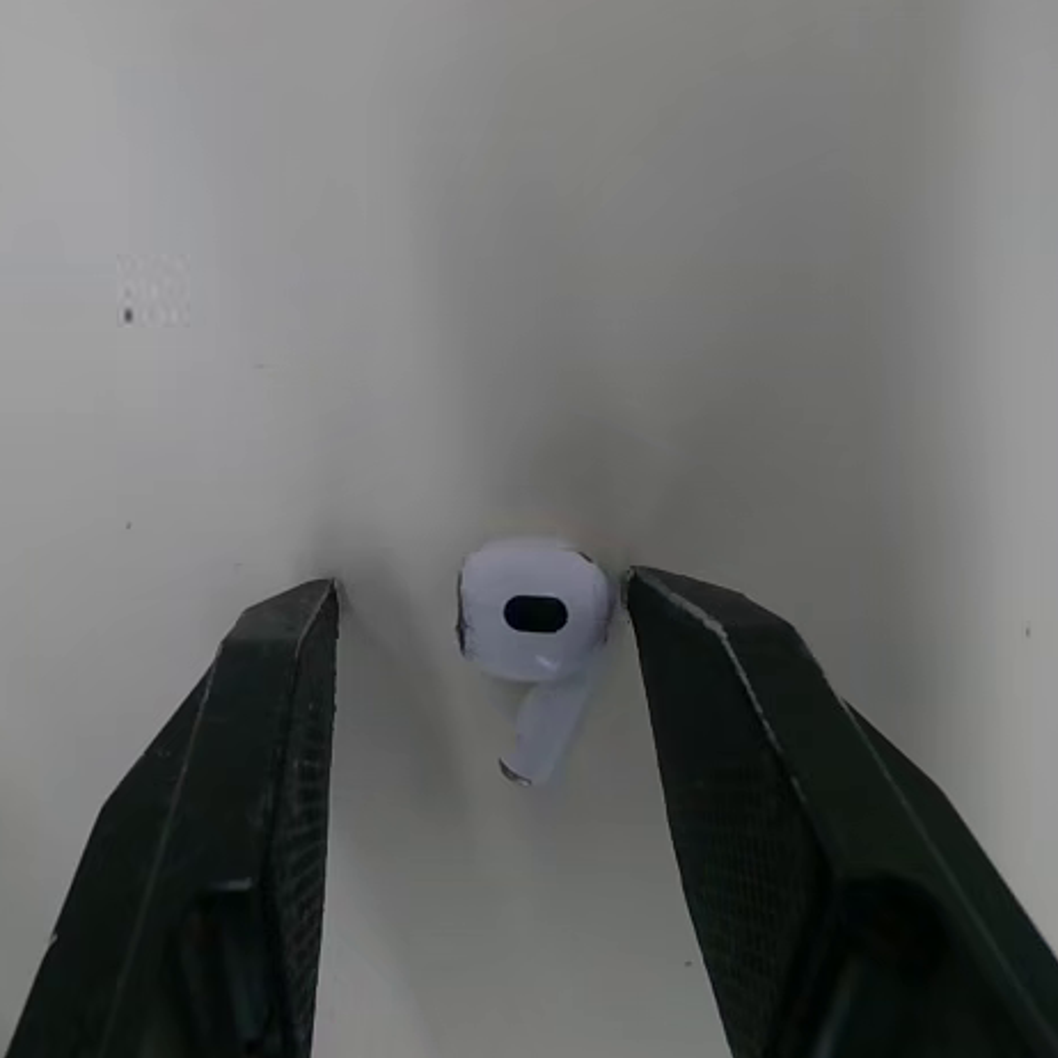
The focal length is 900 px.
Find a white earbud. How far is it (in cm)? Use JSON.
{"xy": [534, 601], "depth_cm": 9.7}
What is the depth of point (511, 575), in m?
0.096
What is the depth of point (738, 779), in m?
0.070
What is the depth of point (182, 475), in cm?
9.8
